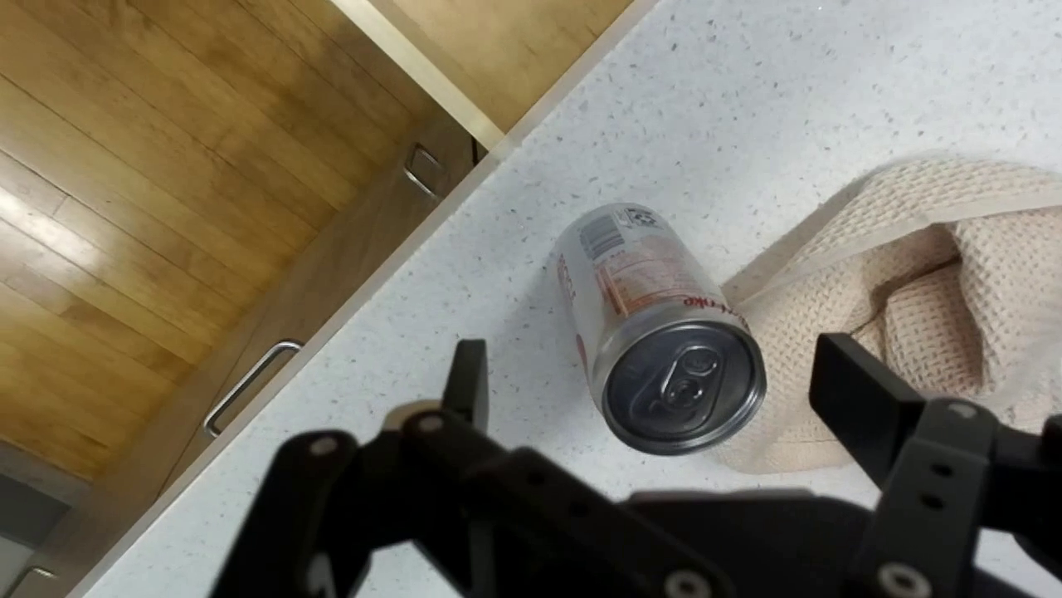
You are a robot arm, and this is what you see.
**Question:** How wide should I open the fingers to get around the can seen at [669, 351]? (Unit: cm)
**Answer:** 4.9 centimetres

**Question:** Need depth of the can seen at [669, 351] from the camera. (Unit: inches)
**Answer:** 7.2 inches

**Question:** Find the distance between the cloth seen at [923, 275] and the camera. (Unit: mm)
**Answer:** 278 millimetres

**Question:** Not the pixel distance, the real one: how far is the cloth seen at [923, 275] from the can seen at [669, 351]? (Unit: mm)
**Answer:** 170 millimetres

